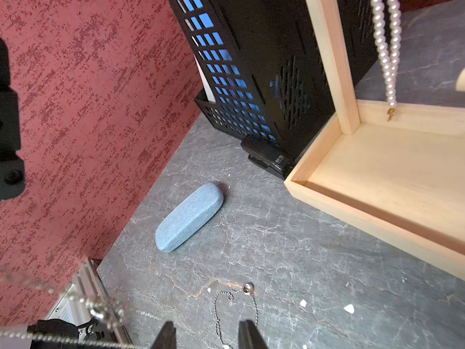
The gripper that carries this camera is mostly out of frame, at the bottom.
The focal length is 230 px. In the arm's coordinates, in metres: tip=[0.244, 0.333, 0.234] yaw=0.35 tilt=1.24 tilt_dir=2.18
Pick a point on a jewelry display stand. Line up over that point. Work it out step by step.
Jewelry display stand: at (432, 178)
Spot straight below the gripper: (207, 335)
Error right in the image ≈ 0.159 m
Error up in the image ≈ 0.169 m
Image right, in the arm's axes = (cos(yaw), sin(yaw)) = (cos(0.35), sin(0.35)) = (0.939, 0.343)
Image up, in the arm's axes = (-sin(yaw), cos(yaw)) = (-0.343, 0.939)
Move = error right * image right + error up * image up = 0.159 * (0.939, 0.343) + 0.169 * (-0.343, 0.939) = (0.091, 0.213) m
New position = tip + move = (0.244, 0.333) + (0.091, 0.213) = (0.335, 0.546) m
Distance to move = sqrt(0.091^2 + 0.213^2) = 0.232 m
Lined up before moving (within 0.02 m)? 0.232 >= 0.02, so no
